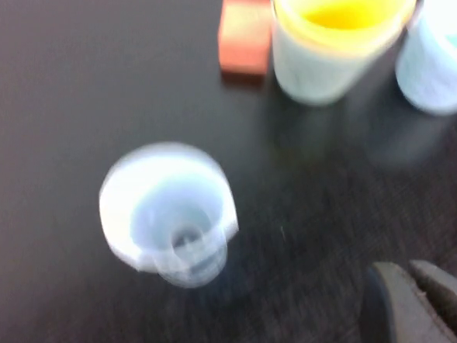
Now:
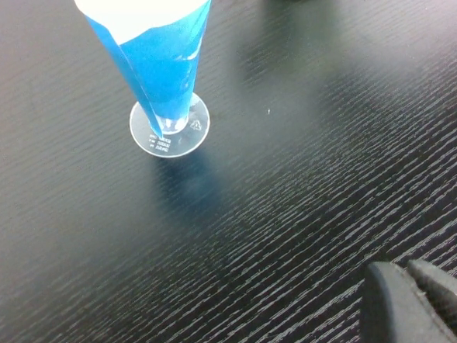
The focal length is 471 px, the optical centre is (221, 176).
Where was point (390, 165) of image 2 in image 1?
hidden
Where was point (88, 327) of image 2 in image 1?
out of view
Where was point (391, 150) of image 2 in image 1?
hidden
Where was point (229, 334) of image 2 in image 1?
out of view
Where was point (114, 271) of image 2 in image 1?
out of view
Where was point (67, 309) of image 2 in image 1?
out of view
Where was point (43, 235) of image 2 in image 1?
out of view
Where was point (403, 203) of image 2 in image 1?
hidden
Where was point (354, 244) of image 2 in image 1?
out of view
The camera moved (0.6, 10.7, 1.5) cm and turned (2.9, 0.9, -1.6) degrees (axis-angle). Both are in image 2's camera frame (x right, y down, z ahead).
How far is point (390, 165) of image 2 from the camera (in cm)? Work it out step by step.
Match in image 1: hidden, so can't triangulate
Estimated depth ≈ 30.3 cm
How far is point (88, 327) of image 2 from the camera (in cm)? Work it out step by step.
Match in image 1: out of view, so can't triangulate
Estimated depth ≈ 26.1 cm
